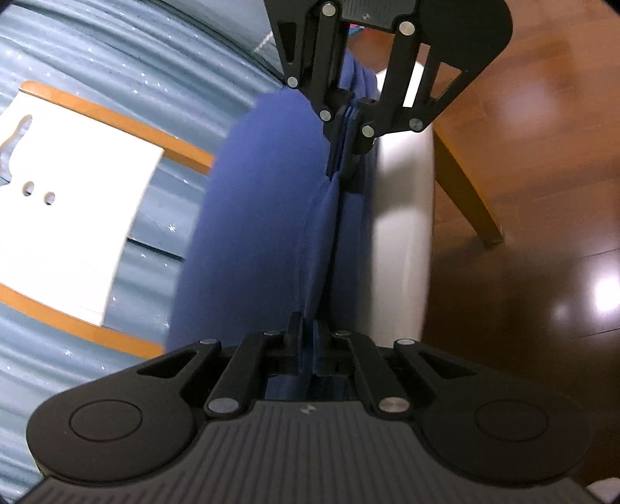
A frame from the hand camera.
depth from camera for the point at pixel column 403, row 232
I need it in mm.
186mm
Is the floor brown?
Yes, it's brown.
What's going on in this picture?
Black gripper fingers at the top and bottom of the view are closed on a dark blue cloth, with a white surface, a shiny brown floor and a grey-blue ridged surface around it.
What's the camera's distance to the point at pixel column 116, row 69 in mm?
956mm
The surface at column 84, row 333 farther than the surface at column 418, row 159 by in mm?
133mm
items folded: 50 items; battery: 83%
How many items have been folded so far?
50 items
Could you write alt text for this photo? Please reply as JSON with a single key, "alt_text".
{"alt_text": "Two black grippers hold dark blue fabric beside a white surface, above a shiny brown floor."}
